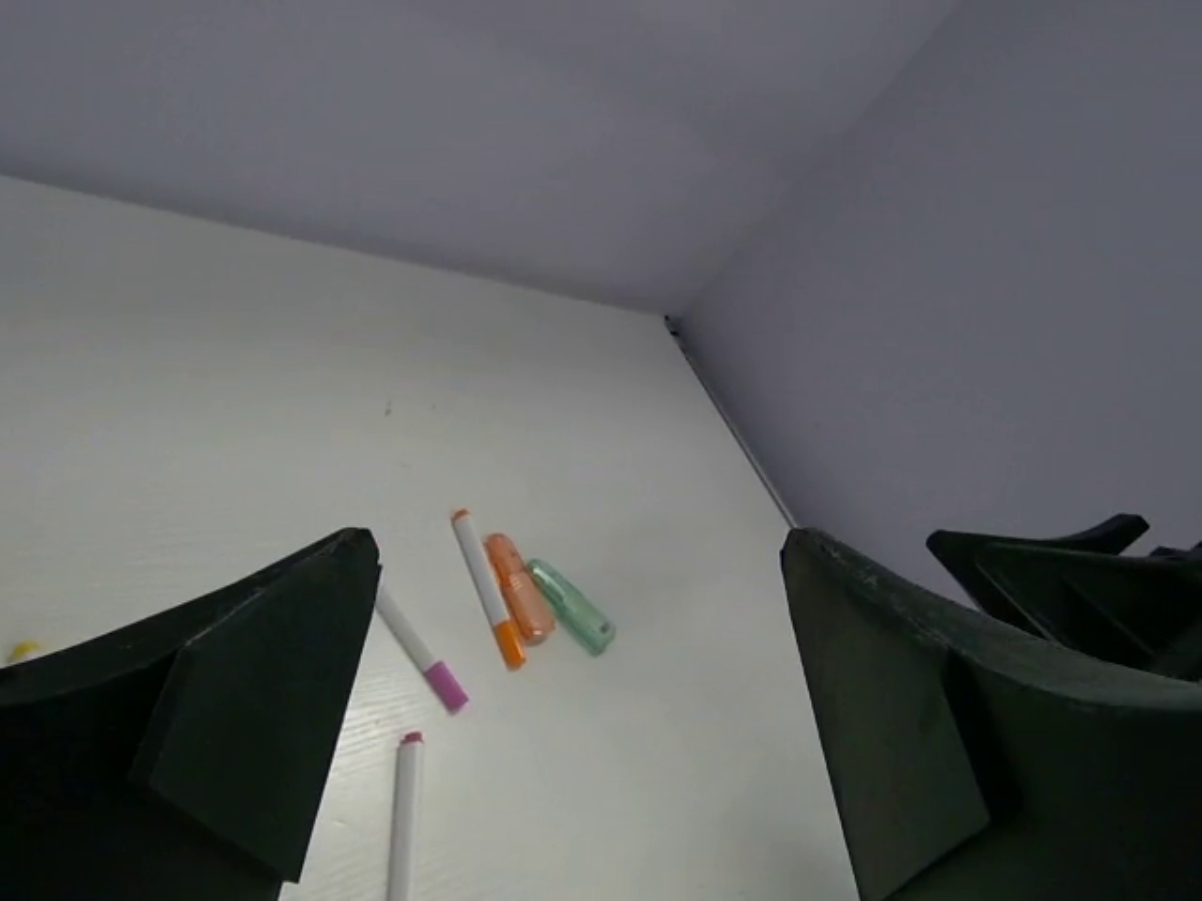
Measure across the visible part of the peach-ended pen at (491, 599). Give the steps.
Real span ≈ 12.5 cm
Endpoints: (457, 511), (519, 668)
Apparent span = √((519 - 457)² + (668 - 511)²) = 169 px
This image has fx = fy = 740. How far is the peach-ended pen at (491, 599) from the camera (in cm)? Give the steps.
Distance = focal length · real span / apparent span = 740 · 12.5 / 169 = 54.7 cm
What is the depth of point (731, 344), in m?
0.96
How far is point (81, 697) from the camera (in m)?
0.07
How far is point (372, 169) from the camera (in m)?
0.62
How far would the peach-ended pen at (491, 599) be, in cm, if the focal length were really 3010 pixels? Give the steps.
Distance = focal length · real span / apparent span = 3010 · 12.5 / 169 = 222.6 cm
